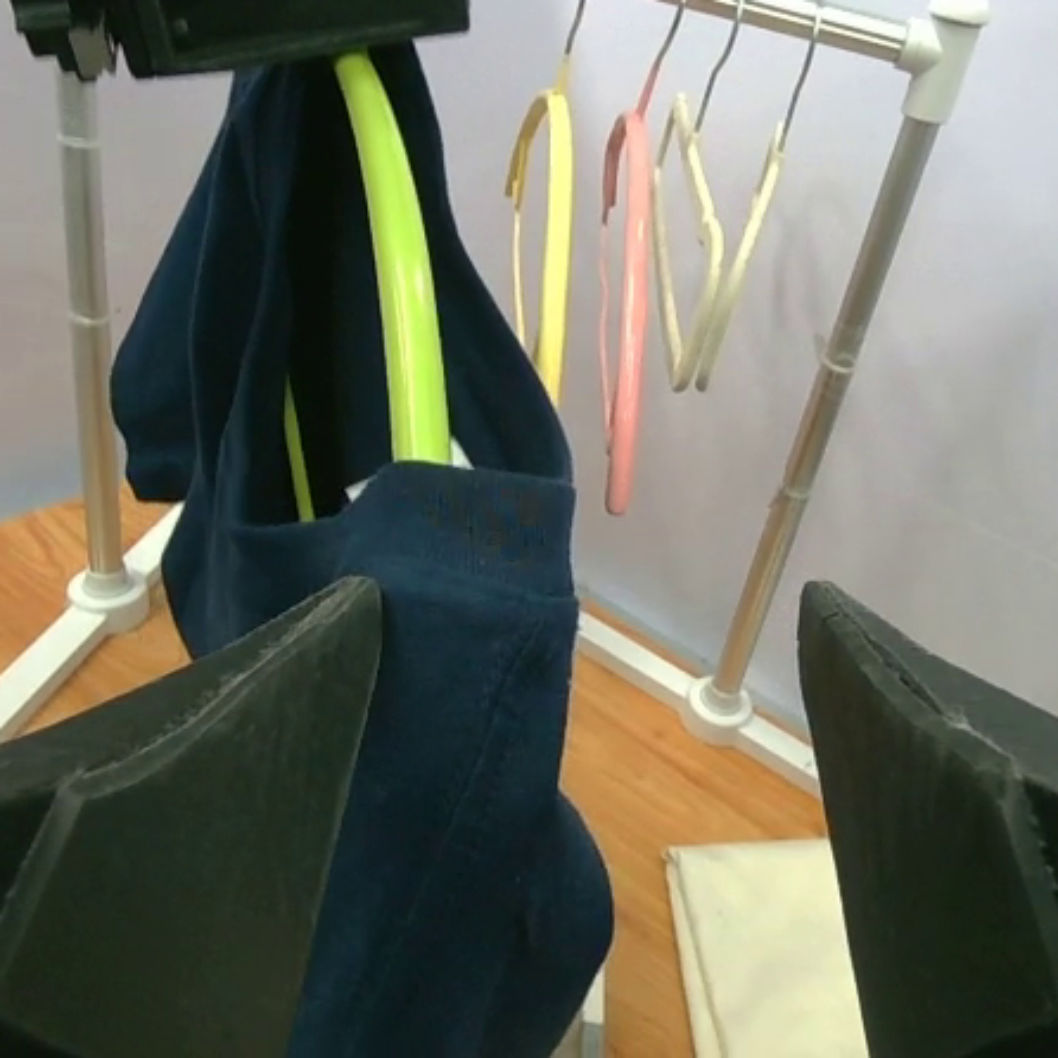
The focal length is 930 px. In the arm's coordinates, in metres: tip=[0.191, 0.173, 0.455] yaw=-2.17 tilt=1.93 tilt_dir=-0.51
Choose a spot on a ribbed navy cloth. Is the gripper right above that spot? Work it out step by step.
Ribbed navy cloth: pixel (468, 909)
Where the gripper would land: (555, 717)
Gap right in the picture ≈ -0.008 m
Gap up in the picture ≈ -0.015 m
Picture right, in the arm's axes = (cos(yaw), sin(yaw)) = (cos(-2.17), sin(-2.17)) = (-0.564, -0.826)
Picture up, in the arm's axes = (-sin(yaw), cos(yaw)) = (0.826, -0.564)
Move = gap right × picture right + gap up × picture up = -0.008 × (-0.564, -0.826) + (-0.015) × (0.826, -0.564) = (-0.008, 0.015) m
New position = tip + move = (0.191, 0.173) + (-0.008, 0.015) = (0.183, 0.188) m
Distance to move = √((-0.008)² + 0.015²) = 0.017 m
Lined up (within 0.02 m)? 0.017 < 0.02, so yes
